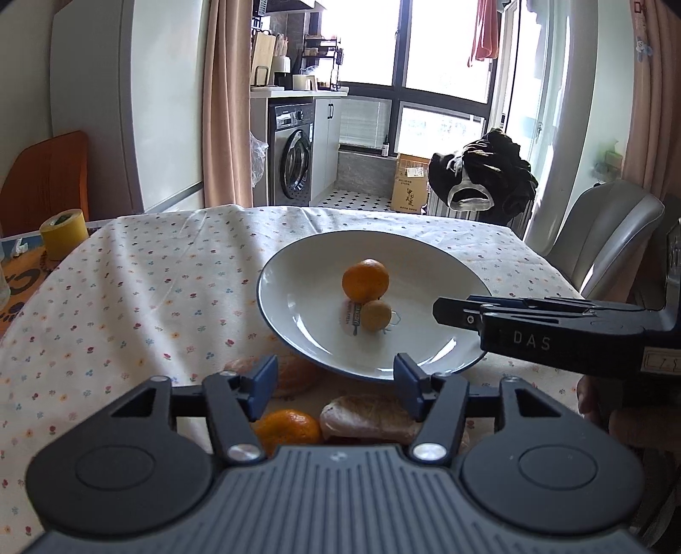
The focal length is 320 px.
Query: Grasp planning: width of the small orange located at (365, 279), in inches? Leave out the unit.
Result: 1.7
Query: How far does the camera sit from the yellow tape roll, in inches? Leave out the unit.
Result: 13.3
Query: What distance separates the floral cloth from the camera, in inches? Leave out the unit.
Result: 11.3
